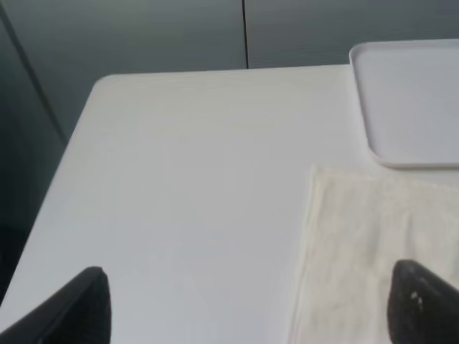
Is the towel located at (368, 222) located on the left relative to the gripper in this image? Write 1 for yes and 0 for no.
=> 0
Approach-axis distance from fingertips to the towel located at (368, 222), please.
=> Approximately 32.2 centimeters.
